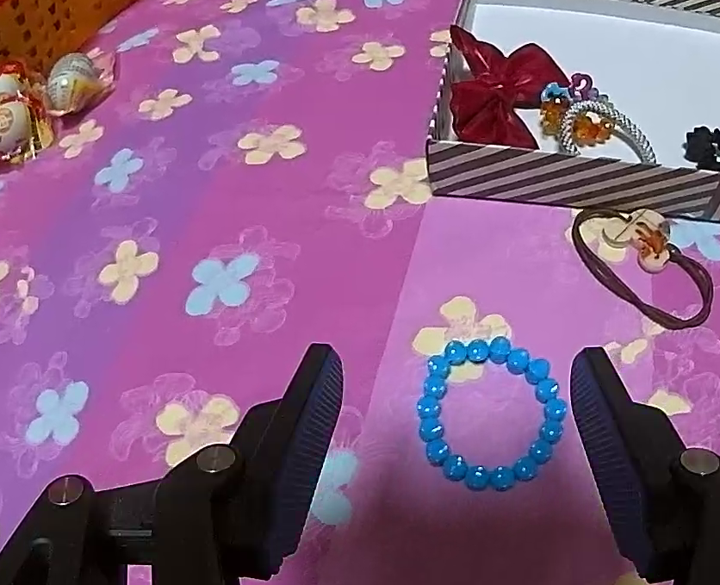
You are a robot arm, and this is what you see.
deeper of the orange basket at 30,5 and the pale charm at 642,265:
the orange basket
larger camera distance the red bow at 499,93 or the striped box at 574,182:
the red bow
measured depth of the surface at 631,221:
23.5 cm
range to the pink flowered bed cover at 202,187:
30.2 cm
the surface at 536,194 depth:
25.1 cm
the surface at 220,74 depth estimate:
37.2 cm
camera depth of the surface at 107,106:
37.7 cm
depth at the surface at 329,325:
23.8 cm
